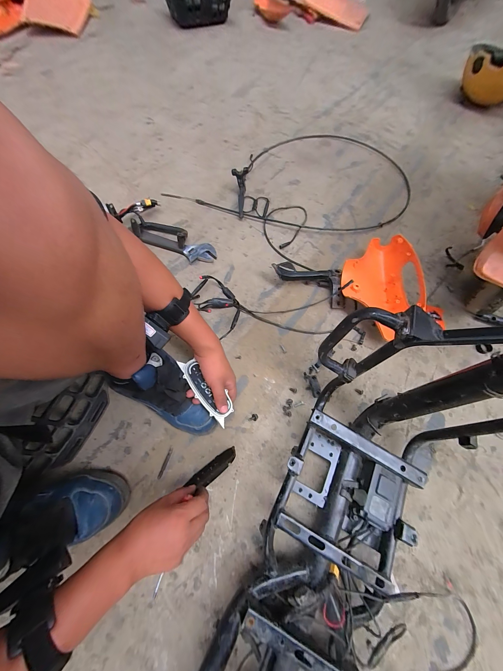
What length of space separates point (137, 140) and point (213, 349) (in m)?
0.840

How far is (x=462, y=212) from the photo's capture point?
2.484ft

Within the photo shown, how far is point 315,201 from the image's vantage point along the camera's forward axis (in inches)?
29.18

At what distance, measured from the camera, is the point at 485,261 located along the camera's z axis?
41.5cm

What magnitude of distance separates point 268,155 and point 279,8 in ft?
3.001

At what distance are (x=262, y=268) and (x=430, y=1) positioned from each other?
2390 millimetres

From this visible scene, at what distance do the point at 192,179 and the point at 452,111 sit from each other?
1183 mm

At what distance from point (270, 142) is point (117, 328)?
0.955 meters

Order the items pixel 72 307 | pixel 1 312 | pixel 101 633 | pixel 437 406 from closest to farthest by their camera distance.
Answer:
pixel 1 312 → pixel 72 307 → pixel 437 406 → pixel 101 633

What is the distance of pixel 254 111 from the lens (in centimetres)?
89.7

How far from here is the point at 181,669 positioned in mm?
359

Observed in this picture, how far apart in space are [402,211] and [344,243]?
0.836ft

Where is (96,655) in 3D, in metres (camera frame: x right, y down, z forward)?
(-0.248, 0.510, 0.362)

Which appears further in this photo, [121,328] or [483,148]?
[483,148]

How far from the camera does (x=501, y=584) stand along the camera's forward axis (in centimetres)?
41.2

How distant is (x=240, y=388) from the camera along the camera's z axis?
0.521 metres

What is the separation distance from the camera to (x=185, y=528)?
32.4 cm

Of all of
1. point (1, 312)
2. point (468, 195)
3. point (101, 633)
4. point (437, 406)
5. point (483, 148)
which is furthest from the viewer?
point (483, 148)

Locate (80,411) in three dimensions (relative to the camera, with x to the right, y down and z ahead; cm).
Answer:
(-36.7, 16.3, 48.8)

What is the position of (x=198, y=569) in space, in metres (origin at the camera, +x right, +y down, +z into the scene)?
(-0.094, 0.419, 0.407)

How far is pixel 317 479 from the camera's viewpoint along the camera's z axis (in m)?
0.466

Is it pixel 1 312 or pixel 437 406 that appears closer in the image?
pixel 1 312

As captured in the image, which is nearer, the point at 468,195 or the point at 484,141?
the point at 468,195
